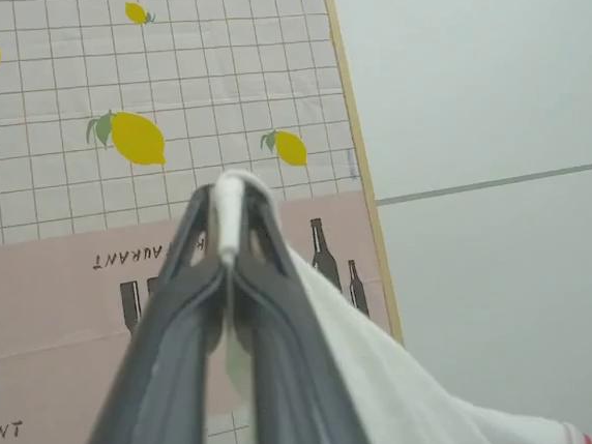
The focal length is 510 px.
How far is the point at 588,389 from where the picture was taken?
123.3 centimetres
Guess how far the point at 484,374 is from the lens.
114.3 centimetres
Along the viewing direction, how far away is the point at 71,373?
70.9 centimetres
In terms of distance from the camera, does the point at 325,176 exceed the point at 136,289? Return a boolean.
true
Hey, which is nearer the camera, the point at 335,262 or the point at 448,222?
the point at 335,262
how far between the point at 335,262 and the point at 484,374
47.8 centimetres
